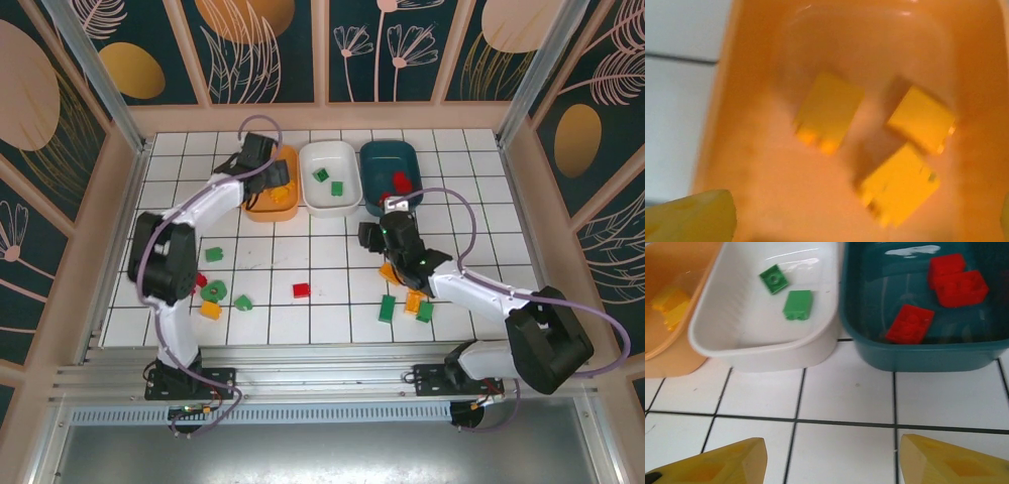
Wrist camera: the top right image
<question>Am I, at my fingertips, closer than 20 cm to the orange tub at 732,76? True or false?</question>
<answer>True</answer>
